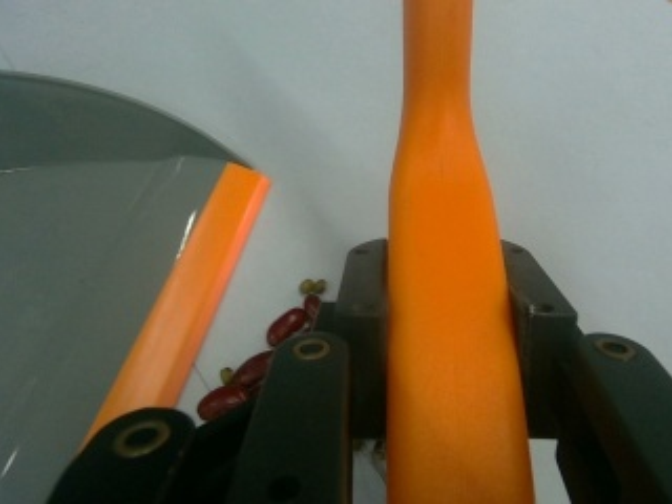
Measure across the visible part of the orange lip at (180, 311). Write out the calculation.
True size ≈ 1.9 cm
Endpoints: (155, 299), (209, 326)
Size in pixels = √((209 - 155)² + (326 - 299)²) = 60 px
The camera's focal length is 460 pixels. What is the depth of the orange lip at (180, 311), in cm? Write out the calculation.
Distance from the camera = focal length × true size / size in pixels = 460 × 1.9 / 60 = 14.6 cm
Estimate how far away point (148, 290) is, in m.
0.151
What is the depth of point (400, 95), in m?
0.203
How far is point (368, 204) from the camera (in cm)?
17.3
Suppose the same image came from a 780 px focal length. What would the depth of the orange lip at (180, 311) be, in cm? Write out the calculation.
Distance from the camera = focal length × true size / size in pixels = 780 × 1.9 / 60 = 24.7 cm
